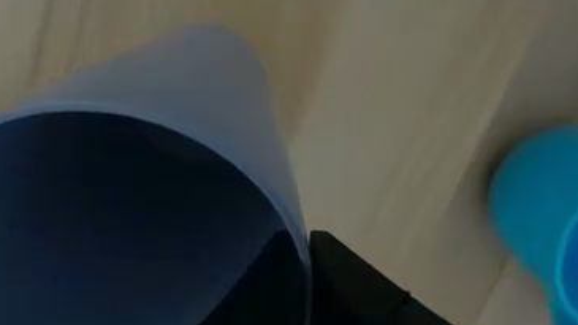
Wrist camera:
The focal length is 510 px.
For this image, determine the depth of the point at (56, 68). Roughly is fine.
~29 cm
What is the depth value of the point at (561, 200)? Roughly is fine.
~24 cm
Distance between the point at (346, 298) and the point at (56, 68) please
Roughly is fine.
~27 cm
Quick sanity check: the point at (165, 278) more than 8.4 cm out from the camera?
Yes
